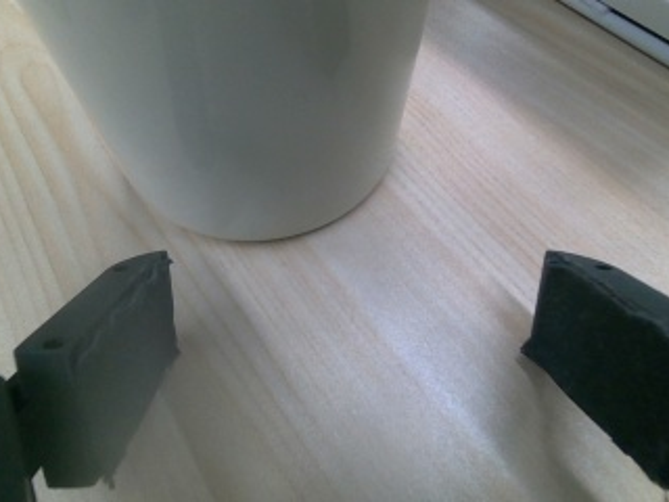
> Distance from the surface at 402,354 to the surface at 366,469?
25 millimeters.
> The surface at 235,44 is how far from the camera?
64 millimeters.
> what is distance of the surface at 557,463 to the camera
93 millimeters.
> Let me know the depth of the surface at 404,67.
94 millimeters.
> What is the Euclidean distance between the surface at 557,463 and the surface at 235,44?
98 millimeters.
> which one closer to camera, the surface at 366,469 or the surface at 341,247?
The surface at 366,469.
